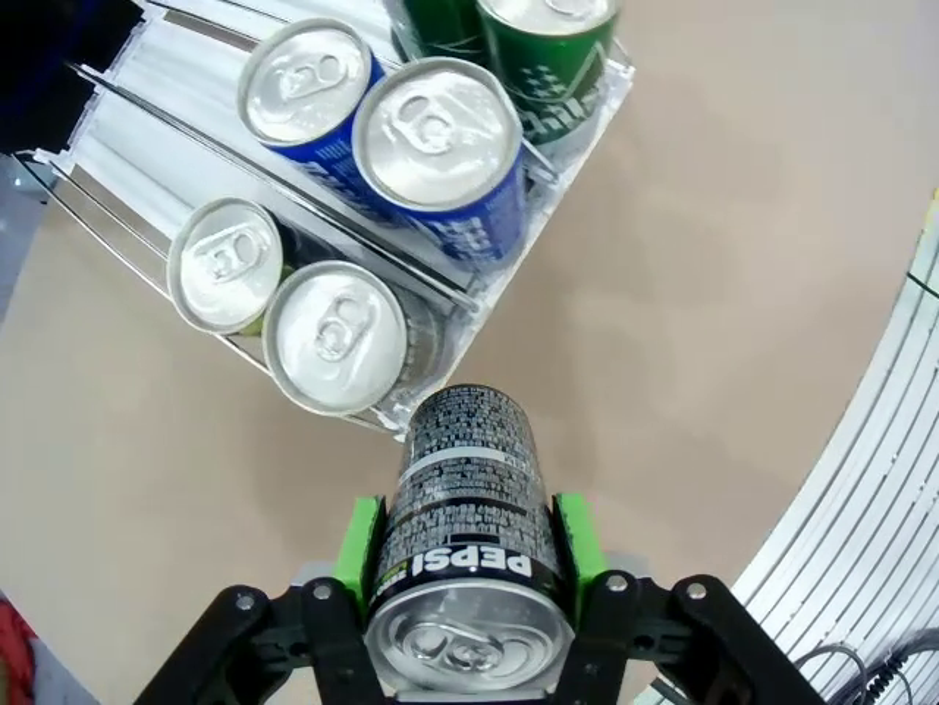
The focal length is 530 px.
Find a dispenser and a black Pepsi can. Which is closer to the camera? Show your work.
Dispenser: at (178, 103), depth ≈ 31.0 cm
Black Pepsi can: at (467, 486), depth ≈ 12.9 cm
Compare the depths: 12.9 < 31.0
Answer: black Pepsi can
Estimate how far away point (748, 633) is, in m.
0.084
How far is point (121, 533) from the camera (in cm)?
33.1
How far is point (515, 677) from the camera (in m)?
0.104
